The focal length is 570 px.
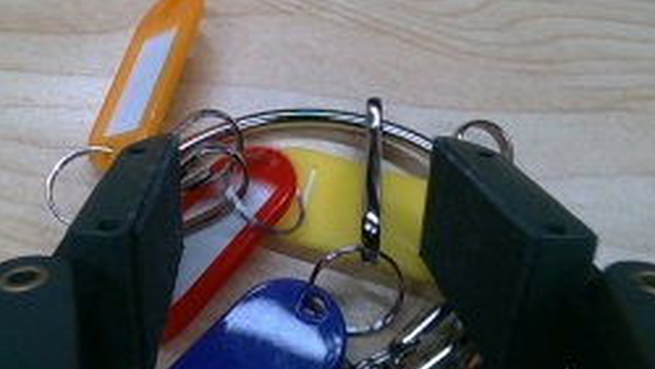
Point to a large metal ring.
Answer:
(318,119)

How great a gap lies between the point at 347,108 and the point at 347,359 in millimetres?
54

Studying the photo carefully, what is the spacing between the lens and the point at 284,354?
3.96 inches

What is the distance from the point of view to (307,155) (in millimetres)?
122

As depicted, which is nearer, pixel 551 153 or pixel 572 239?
pixel 572 239

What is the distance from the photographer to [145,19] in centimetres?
12.6

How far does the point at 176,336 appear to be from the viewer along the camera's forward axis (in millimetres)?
106

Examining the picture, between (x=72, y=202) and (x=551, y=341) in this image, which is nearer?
(x=551, y=341)

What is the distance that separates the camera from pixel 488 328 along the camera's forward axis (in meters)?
0.080

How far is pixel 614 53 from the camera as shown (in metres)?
0.143

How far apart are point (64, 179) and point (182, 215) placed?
0.102ft

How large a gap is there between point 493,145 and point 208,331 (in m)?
0.074

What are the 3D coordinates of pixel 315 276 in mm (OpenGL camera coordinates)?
(-3, -18, -112)

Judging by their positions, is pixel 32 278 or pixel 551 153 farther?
pixel 551 153

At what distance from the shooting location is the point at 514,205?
77mm

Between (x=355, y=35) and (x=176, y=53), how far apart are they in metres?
0.044

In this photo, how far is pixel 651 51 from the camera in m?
0.144

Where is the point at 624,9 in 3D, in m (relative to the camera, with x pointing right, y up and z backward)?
(0.073, 0.044, -0.149)
